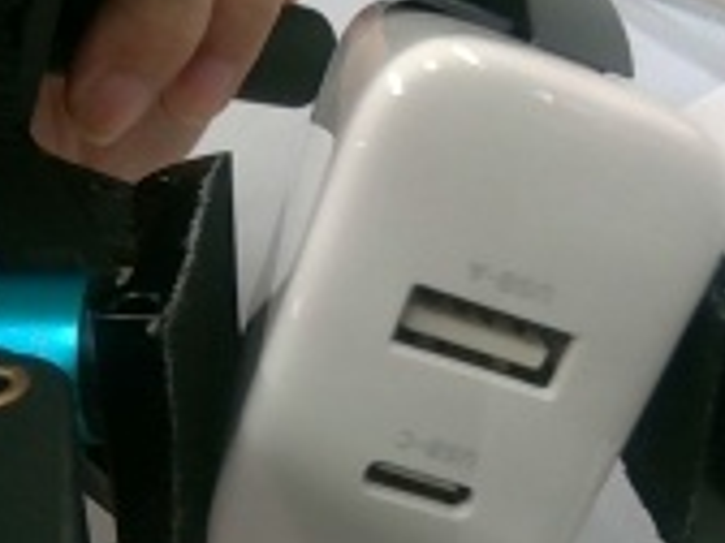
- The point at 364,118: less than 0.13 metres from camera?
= yes
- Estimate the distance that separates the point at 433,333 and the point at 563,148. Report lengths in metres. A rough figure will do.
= 0.02
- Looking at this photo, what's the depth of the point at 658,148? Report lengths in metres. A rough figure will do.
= 0.08
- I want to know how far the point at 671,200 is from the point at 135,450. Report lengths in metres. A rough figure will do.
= 0.05
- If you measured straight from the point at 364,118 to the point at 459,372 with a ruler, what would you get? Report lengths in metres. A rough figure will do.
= 0.02
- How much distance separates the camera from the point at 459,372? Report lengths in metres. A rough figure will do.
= 0.08
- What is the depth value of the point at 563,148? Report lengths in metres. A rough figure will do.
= 0.08
